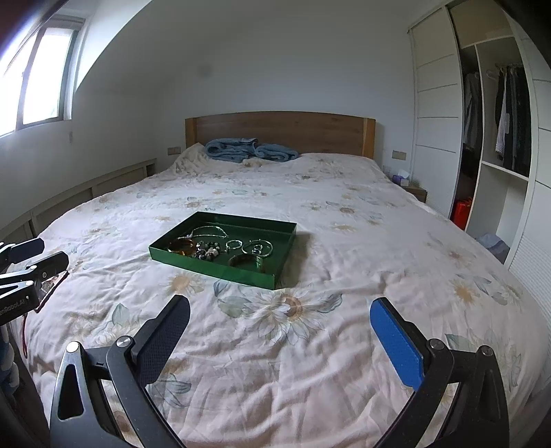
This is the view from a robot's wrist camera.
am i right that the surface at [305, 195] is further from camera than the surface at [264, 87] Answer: No
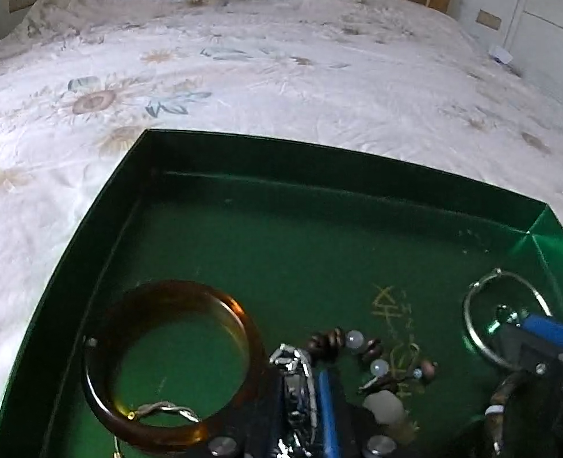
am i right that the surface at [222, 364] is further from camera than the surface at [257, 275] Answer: No
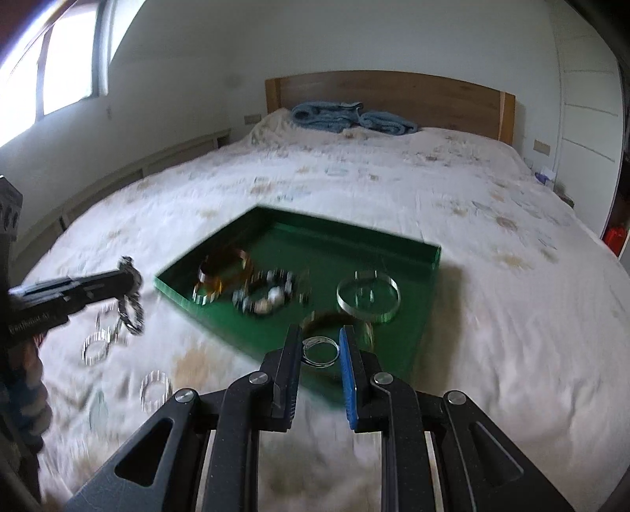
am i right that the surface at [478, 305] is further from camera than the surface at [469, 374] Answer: Yes
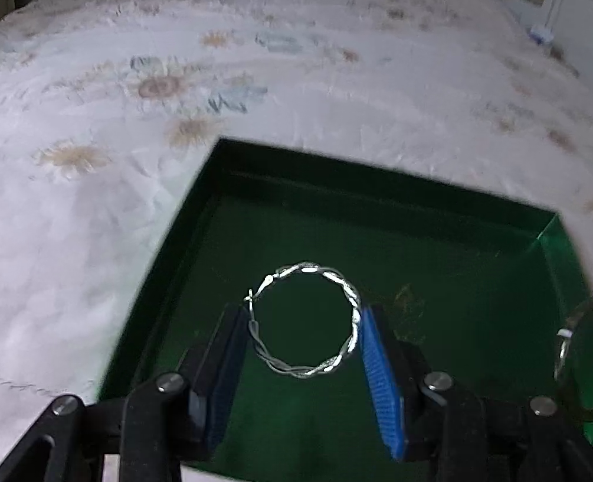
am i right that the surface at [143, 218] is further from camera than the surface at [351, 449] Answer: Yes
